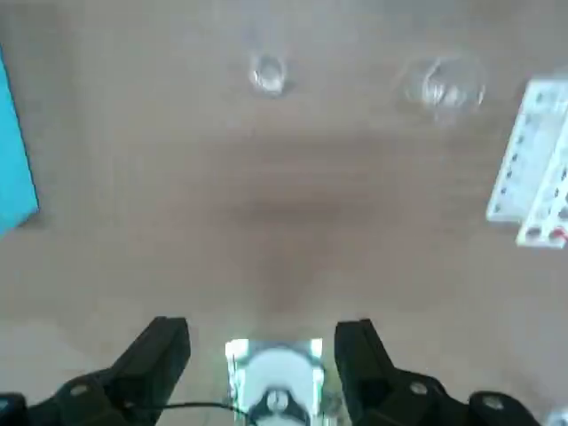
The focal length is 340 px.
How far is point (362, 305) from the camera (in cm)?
65.9
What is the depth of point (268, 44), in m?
0.481
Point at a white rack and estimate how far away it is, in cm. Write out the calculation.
Pixel: (531, 185)
Edges: (527, 85), (527, 245)
Apparent size = 245 - 85 = 160 px
Real size ≈ 23.4 cm
Distance = focal length × real size / apparent size = 340 × 23.4 / 160 = 49.7 cm
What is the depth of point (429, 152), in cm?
54.1
